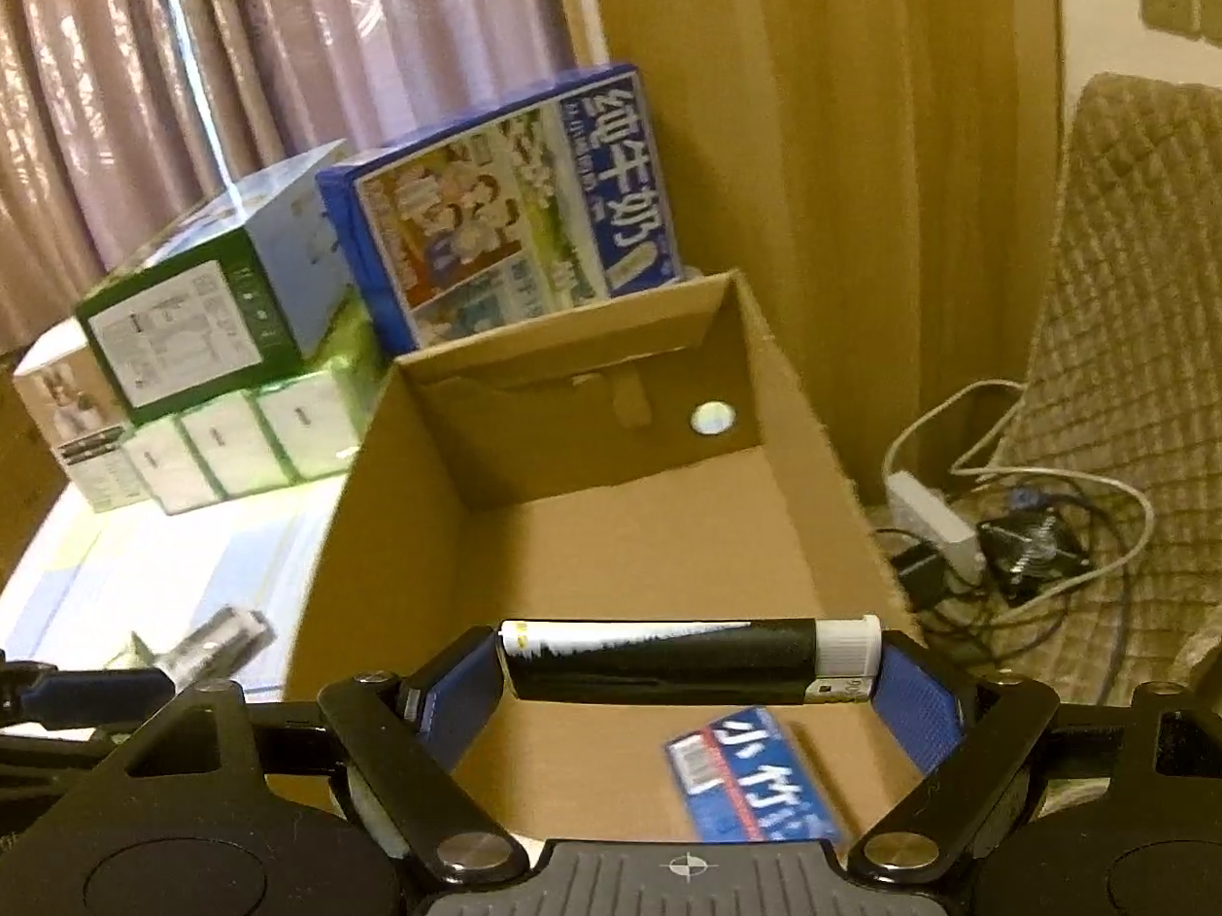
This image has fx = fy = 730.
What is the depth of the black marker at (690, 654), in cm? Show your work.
Physical size ≈ 1.6 cm
Endpoints: (690, 621), (691, 703)
Size in the image = sqrt((691 - 690)^2 + (703 - 621)^2) = 82 px
Depth = focal length * physical size / size in the image = 730 * 1.6 / 82 = 14.2 cm
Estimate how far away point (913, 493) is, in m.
0.779
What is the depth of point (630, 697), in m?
0.131
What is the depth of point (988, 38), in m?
0.637
